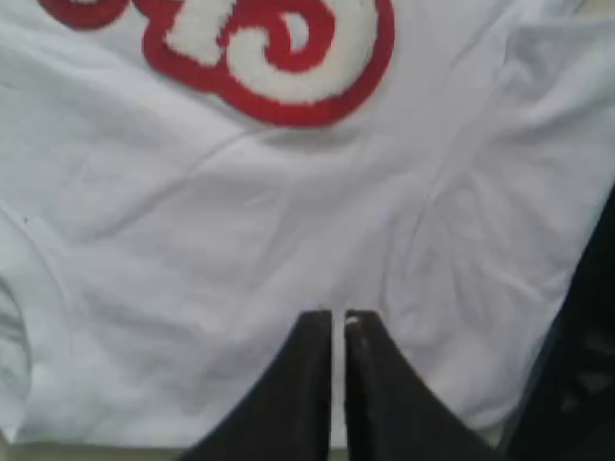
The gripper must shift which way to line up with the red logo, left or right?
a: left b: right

a

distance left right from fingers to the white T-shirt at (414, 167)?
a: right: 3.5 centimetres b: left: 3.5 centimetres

a

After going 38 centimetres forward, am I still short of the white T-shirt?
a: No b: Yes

a

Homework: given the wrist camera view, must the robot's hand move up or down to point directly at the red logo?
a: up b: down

a

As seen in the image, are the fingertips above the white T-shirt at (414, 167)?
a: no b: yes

a

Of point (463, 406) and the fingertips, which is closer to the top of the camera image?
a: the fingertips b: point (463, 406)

a

